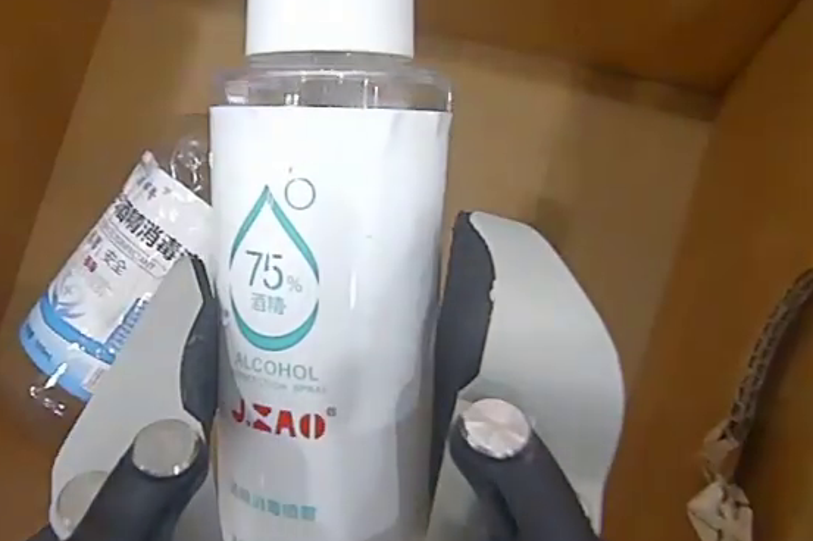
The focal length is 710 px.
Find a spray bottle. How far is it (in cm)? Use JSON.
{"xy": [330, 134], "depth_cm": 10.0}
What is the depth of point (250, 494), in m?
0.11
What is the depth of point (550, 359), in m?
0.09
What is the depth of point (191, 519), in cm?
8.2
